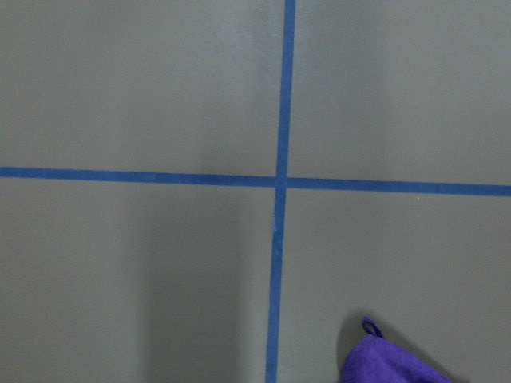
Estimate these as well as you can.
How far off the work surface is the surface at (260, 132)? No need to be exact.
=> It's 0.00 meters up.
